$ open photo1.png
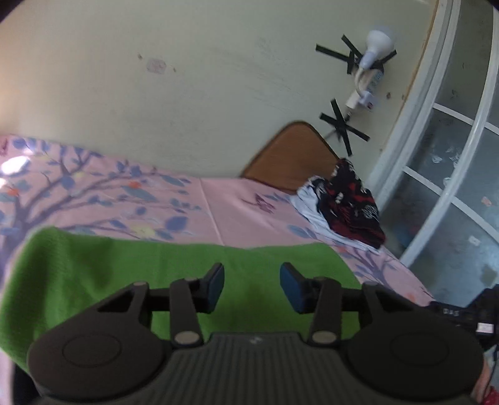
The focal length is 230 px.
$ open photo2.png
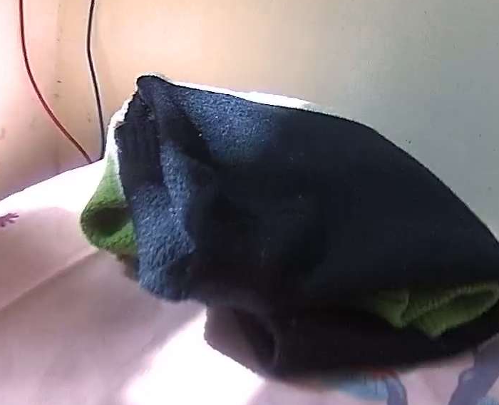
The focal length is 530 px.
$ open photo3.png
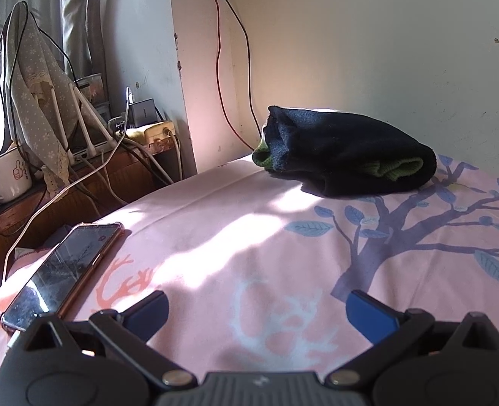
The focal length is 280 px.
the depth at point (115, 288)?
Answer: about 8.2 inches
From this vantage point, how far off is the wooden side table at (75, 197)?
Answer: about 18.0 inches
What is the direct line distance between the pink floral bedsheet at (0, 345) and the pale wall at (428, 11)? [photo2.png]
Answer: about 13.5 inches
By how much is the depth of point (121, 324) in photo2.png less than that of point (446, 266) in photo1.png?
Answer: 12.1 inches
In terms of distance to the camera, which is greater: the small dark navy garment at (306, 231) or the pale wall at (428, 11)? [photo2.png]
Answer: the pale wall
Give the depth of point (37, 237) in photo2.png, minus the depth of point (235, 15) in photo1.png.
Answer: -2.3 inches
